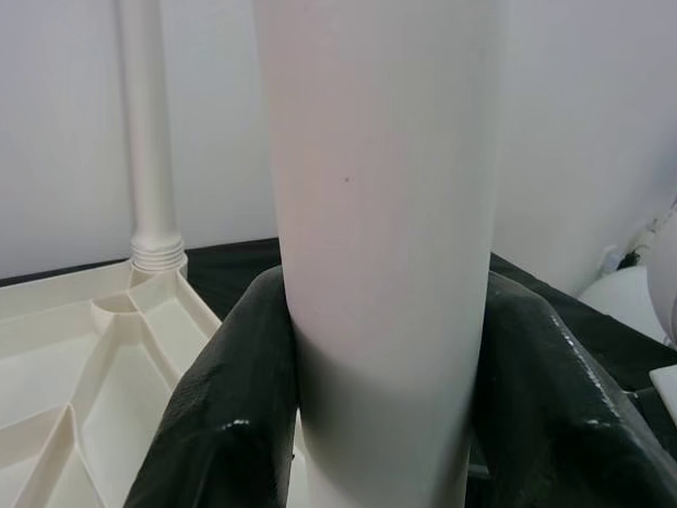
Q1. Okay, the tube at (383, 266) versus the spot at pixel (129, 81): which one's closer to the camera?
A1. The tube at (383, 266).

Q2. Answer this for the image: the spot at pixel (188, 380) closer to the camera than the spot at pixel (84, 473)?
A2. Yes.

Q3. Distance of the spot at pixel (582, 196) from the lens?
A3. Approx. 83.9 cm.

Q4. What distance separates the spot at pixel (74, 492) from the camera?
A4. Approx. 27.3 cm.

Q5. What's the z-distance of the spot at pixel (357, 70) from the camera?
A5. Approx. 5.6 cm.

